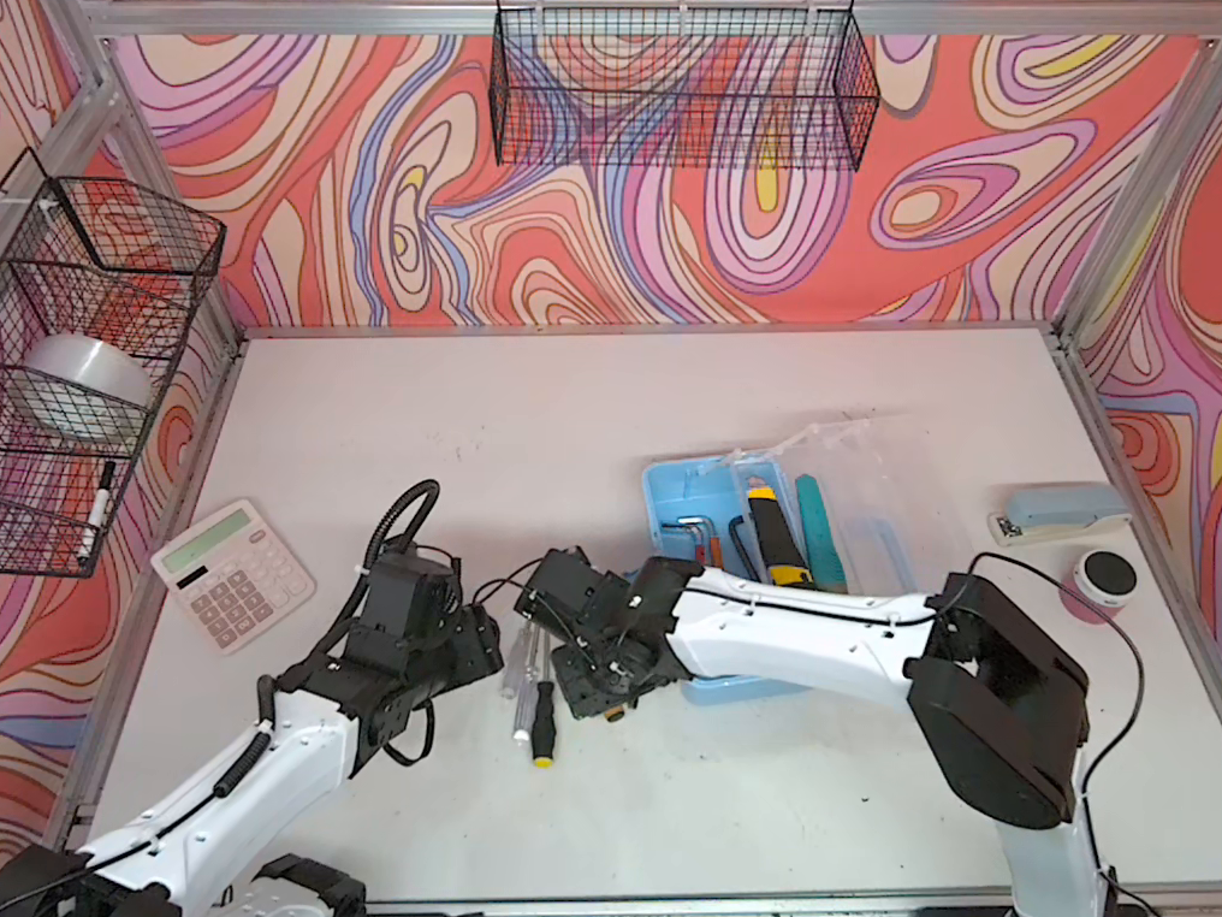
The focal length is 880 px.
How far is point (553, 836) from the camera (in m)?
0.827
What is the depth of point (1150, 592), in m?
0.983
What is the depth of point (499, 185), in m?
1.110
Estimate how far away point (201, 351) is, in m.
1.219
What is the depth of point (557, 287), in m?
1.230
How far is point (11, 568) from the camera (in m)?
0.696
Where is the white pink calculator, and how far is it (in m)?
(238, 577), 0.965 m
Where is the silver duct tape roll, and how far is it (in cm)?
(90, 392), 71.1 cm
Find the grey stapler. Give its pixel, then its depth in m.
(1037, 512), 0.984 m
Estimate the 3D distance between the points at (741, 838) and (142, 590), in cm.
72.5
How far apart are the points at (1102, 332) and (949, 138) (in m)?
0.384
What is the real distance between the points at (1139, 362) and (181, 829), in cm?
115.4
